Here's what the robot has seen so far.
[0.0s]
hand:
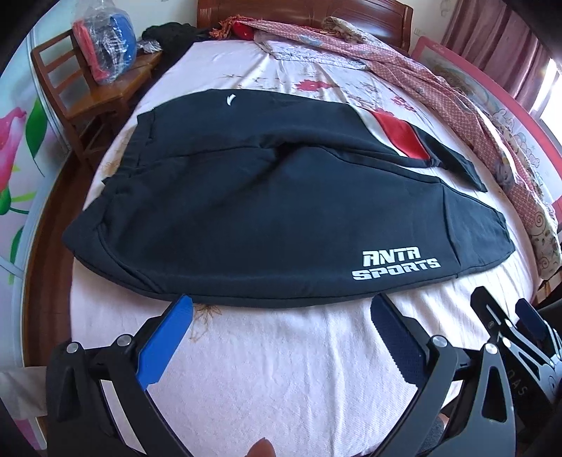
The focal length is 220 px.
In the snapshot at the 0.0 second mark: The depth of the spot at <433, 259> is 24.5cm.
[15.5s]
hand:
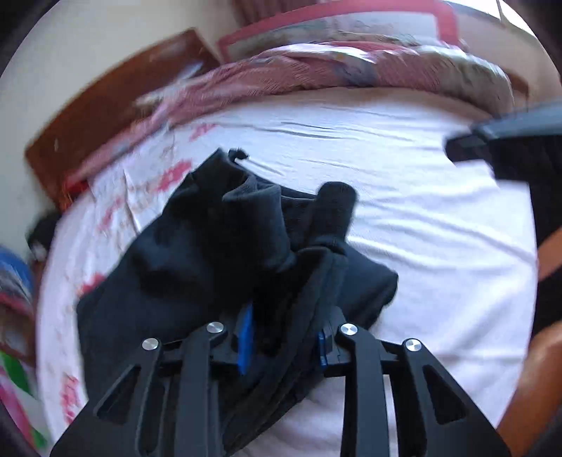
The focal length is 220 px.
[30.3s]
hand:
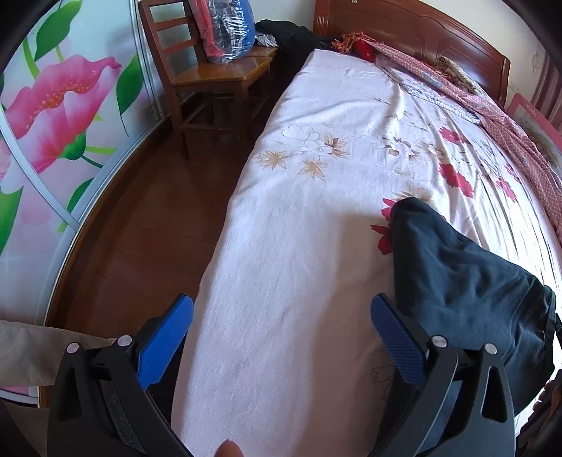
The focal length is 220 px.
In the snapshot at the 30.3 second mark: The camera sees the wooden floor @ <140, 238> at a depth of 81.5cm.
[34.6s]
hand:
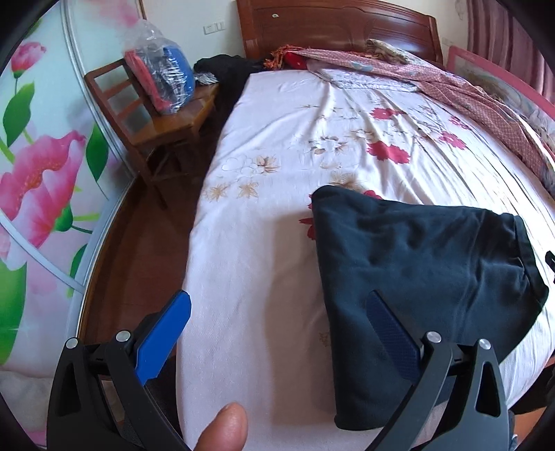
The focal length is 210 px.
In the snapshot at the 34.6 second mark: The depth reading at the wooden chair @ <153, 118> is 89.4cm.
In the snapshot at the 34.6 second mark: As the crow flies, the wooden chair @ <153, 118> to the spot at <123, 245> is 74.2cm.
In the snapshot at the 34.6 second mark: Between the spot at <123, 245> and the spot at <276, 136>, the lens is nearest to the spot at <276, 136>.
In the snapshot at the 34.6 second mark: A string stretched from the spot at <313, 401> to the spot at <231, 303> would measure 14.0cm.
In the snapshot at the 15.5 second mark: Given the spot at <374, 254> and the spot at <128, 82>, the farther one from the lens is the spot at <128, 82>.
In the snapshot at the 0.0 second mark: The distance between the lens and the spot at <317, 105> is 36.9cm.
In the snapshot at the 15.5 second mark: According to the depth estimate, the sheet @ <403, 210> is 19.0cm from the camera.
